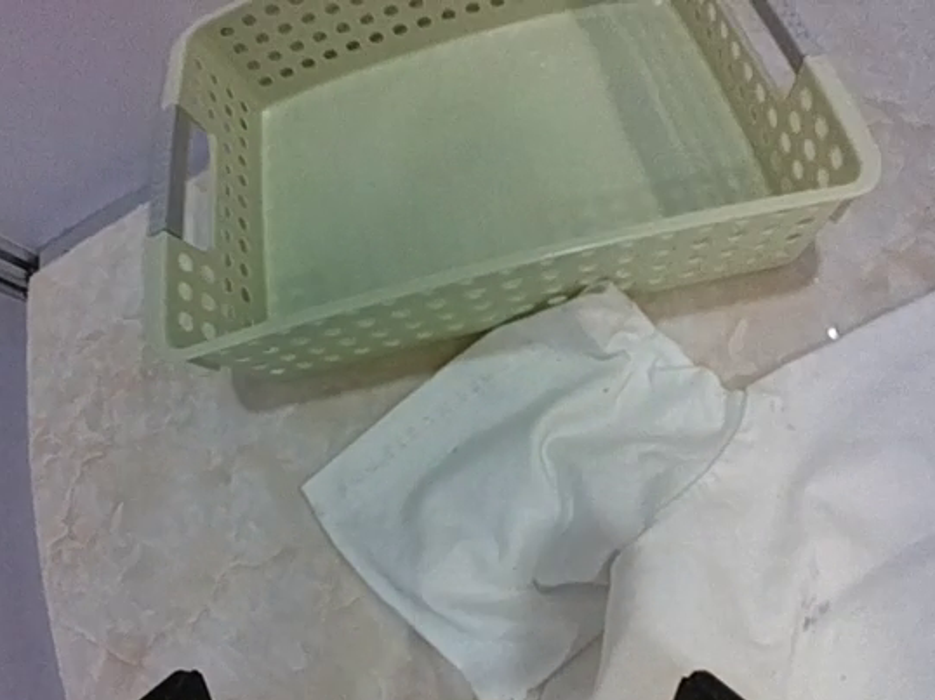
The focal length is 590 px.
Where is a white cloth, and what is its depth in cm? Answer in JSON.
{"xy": [484, 508], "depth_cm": 24.8}
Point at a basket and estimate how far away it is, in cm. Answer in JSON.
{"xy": [433, 165], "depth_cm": 29.5}
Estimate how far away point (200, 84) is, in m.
0.274
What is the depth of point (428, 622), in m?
0.252
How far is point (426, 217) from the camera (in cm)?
29.1
